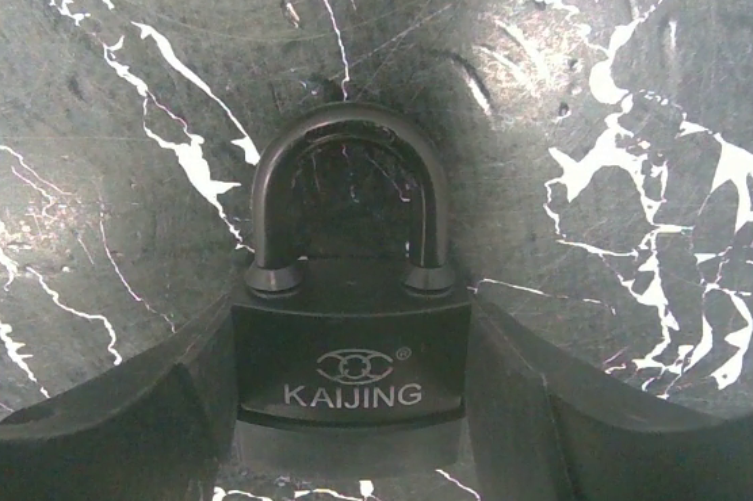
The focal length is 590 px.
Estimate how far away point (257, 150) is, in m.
0.131
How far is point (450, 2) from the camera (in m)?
0.116
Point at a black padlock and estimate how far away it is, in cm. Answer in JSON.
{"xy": [351, 325], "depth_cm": 12.4}
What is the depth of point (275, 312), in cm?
12.4
